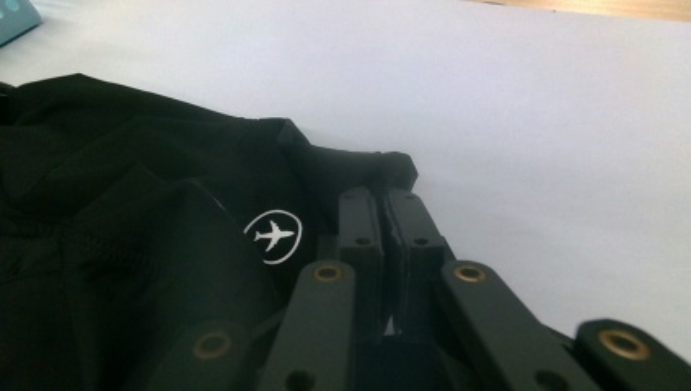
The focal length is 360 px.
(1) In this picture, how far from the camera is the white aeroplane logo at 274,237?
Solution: Its depth is about 15.5 centimetres.
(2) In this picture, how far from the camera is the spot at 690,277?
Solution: Its depth is about 12.8 centimetres.
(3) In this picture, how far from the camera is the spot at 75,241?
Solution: Its depth is about 16.1 centimetres.
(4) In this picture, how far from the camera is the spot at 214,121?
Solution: Its depth is about 20.8 centimetres.
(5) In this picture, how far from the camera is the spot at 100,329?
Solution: Its depth is about 12.5 centimetres.
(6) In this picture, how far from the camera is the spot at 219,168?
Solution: Its depth is about 18.3 centimetres.
